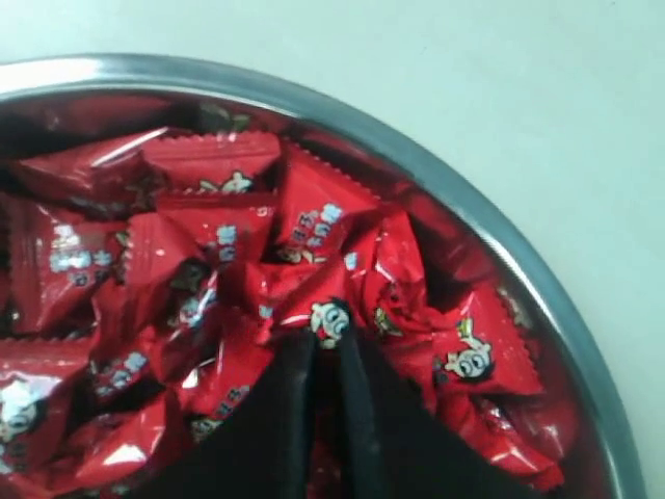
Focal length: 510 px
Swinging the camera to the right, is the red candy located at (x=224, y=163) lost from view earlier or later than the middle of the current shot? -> earlier
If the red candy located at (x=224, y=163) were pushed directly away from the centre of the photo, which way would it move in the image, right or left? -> left
